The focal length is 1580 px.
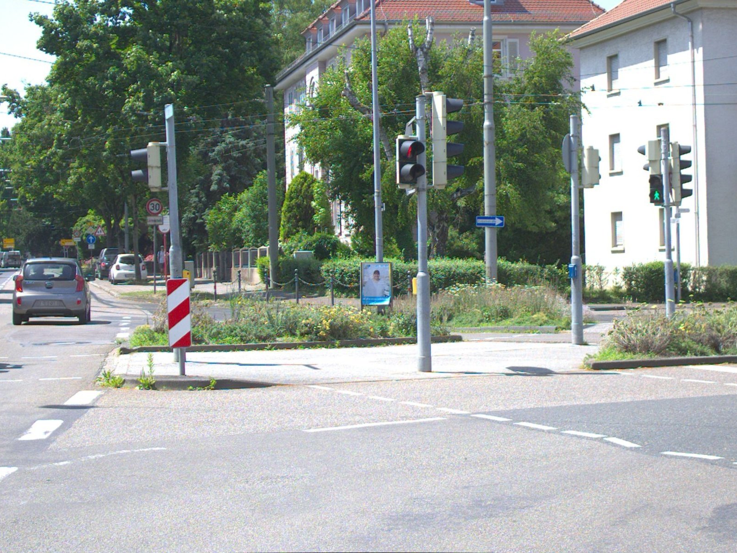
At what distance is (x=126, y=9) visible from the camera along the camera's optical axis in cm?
5331

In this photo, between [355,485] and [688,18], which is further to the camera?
[688,18]

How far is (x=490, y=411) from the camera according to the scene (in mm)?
14683

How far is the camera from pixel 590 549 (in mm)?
8030

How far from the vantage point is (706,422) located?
13669 mm

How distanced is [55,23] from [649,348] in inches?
1425

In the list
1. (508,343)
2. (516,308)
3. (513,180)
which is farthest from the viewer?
(513,180)

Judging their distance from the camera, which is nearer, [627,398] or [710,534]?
[710,534]

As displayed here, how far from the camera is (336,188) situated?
65.7 m

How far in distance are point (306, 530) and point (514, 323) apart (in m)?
21.8

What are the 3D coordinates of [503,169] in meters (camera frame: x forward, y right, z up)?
(45.28, 3.87, 3.03)

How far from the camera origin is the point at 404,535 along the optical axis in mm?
8458

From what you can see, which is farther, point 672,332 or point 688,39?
point 688,39

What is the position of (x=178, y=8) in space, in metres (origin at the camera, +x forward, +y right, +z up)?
(52.48, -6.32, 8.86)

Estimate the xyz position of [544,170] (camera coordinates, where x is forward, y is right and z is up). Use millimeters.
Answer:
(47728, 5320, 3178)

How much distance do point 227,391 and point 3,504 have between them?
7.54m

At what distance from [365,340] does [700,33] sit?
32.3 meters

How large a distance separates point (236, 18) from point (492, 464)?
4124cm

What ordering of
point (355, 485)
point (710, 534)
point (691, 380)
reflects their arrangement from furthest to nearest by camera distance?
point (691, 380) > point (355, 485) > point (710, 534)

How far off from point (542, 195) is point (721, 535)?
39.9m

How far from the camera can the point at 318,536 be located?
27.3ft

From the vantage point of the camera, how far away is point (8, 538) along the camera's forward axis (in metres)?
8.40

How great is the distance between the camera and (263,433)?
42.5 ft
